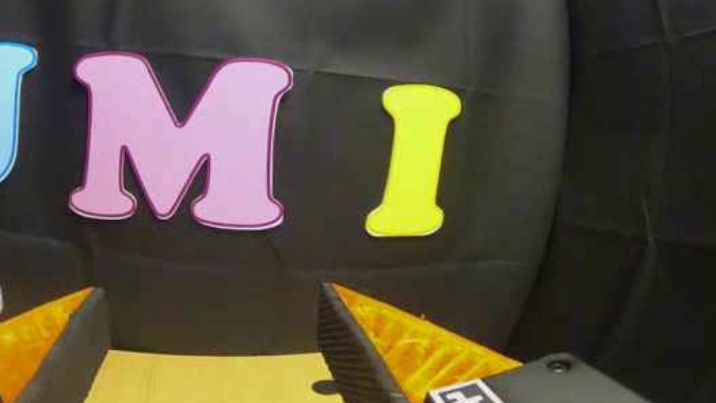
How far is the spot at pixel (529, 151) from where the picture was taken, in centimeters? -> ~88.9 cm
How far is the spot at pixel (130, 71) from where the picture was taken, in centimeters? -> ~52.0 cm
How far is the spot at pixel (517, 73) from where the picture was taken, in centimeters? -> ~85.0 cm
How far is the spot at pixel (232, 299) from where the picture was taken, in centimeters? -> ~66.8 cm
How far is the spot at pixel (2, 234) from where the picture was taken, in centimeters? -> ~48.6 cm
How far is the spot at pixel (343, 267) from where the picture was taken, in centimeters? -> ~73.8 cm
